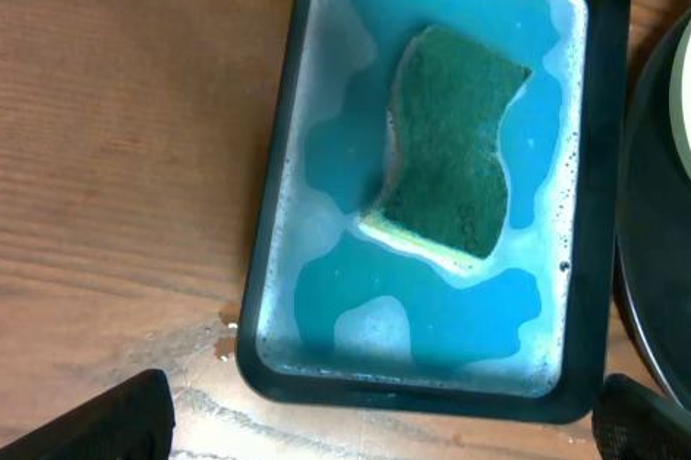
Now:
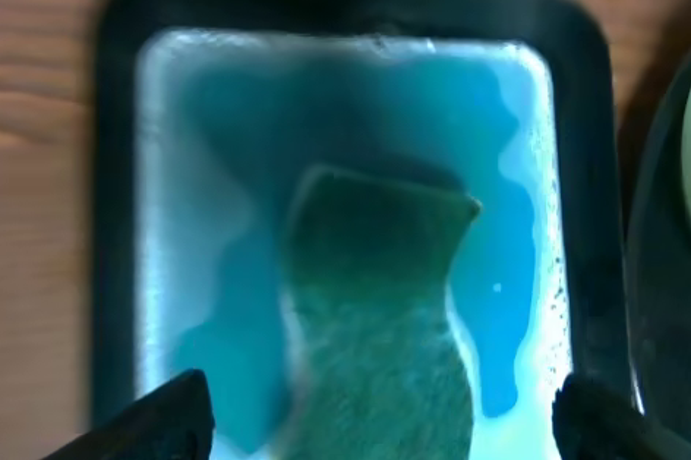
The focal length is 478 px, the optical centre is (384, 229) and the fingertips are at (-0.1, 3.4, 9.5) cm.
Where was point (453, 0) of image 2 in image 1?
out of view
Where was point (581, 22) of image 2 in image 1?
out of view
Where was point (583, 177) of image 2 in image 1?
[600, 79]
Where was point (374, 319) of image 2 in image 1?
[453, 125]
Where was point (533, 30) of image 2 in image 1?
out of view
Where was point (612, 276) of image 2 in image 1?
[612, 136]
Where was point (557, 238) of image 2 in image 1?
[576, 118]
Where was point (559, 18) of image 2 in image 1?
out of view
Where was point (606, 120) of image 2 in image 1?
[621, 43]
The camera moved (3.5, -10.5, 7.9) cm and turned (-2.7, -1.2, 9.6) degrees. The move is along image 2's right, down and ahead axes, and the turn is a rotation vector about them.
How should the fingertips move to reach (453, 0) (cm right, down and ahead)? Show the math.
Same point in image 1: out of view, so can't triangulate
Estimated depth ≈ 18.8 cm
Right of the camera = (x - centre x) * depth / focal length = (453 - 384) * 18.8 / 478 = 2.7 cm
Down from the camera = (y - centre y) * depth / focal length = (0 - 229) * 18.8 / 478 = -9.0 cm
From the fingertips = (right, down, depth) - fingertips = (2.7, -9.0, 18.8) - (-0.1, 3.4, 9.5) = (2.8, -12.4, 9.3) cm
If I closed now, would that point be between the fingertips? no
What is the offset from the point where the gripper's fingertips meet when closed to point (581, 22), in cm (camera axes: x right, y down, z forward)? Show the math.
Same point in image 1: out of view, so can't triangulate
Estimated depth ≈ 18.6 cm
Right of the camera = (x - centre x) * depth / focal length = (581 - 384) * 18.6 / 478 = 7.7 cm
Down from the camera = (y - centre y) * depth / focal length = (22 - 229) * 18.6 / 478 = -8.1 cm
From the fingertips = (right, down, depth) - fingertips = (7.7, -8.1, 18.6) - (-0.1, 3.4, 9.5) = (7.8, -11.5, 9.1) cm
If I closed now, would that point be between the fingertips? no
